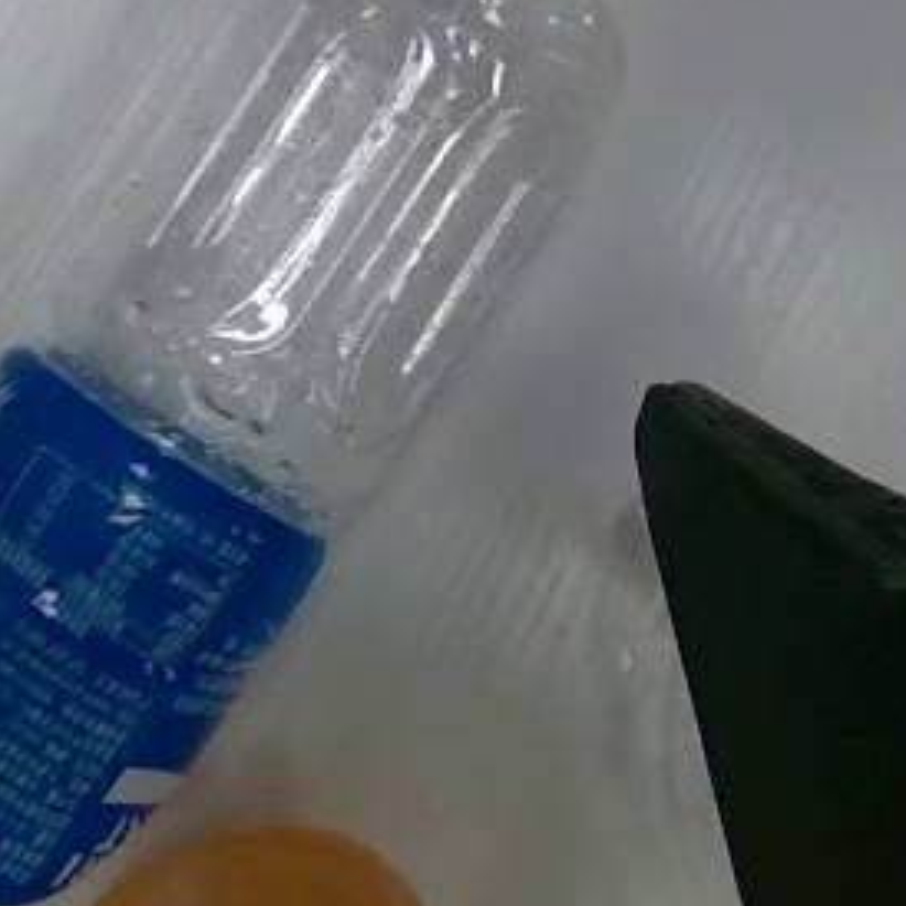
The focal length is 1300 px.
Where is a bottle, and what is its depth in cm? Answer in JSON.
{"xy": [147, 481], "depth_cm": 18.4}
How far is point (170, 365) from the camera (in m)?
0.24
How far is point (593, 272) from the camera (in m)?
0.26
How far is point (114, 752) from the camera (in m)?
0.18
